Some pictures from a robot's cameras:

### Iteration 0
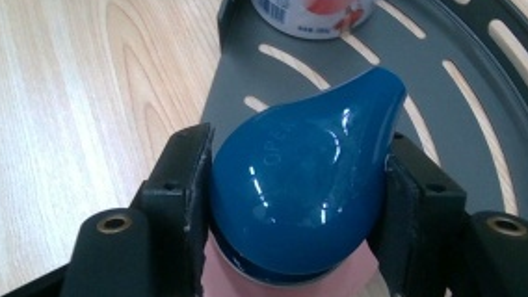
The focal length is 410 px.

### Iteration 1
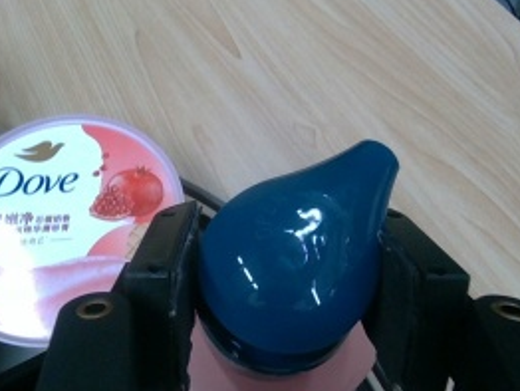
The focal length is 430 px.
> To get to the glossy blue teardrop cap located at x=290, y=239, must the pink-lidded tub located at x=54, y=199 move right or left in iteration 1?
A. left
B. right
B
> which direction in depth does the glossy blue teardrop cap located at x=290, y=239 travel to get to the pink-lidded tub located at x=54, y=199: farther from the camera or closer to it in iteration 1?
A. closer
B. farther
B
